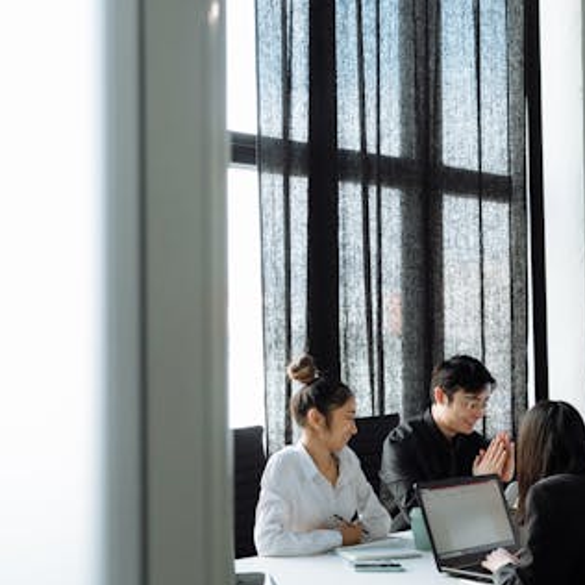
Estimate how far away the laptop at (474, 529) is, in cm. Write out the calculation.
Opposite edges: (471, 478), (471, 578)
Physical span ≈ 29.3 cm
Span in the image = 578 - 478 = 100 px
Focal length ≈ 1160 px
Depth = focal length × physical span / span in the image = 1160 × 29.3 / 100 = 339.9 cm
